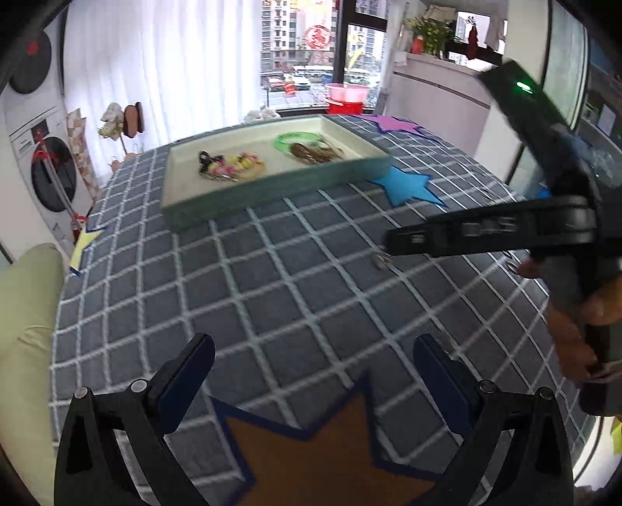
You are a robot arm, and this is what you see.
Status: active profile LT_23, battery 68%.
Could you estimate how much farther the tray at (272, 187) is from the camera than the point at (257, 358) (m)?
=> About 0.094 meters.
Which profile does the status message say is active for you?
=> The active profile is LT_23.
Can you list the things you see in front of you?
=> I see a table with a grid-patterned cover, a shallow tray holding a few small bundled items, star shapes in several colours, a pink and red bucket, stacked white machines with round doors, and another handheld gripper device.
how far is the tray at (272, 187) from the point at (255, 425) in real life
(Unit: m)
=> About 0.216 meters.
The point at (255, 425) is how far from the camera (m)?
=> About 0.118 meters.
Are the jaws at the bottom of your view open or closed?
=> They are open.
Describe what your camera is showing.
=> A grid-patterned table with a tray and coloured stars on it stands near a bright curtained window, while a hand on the right holds a black gripper device over it.
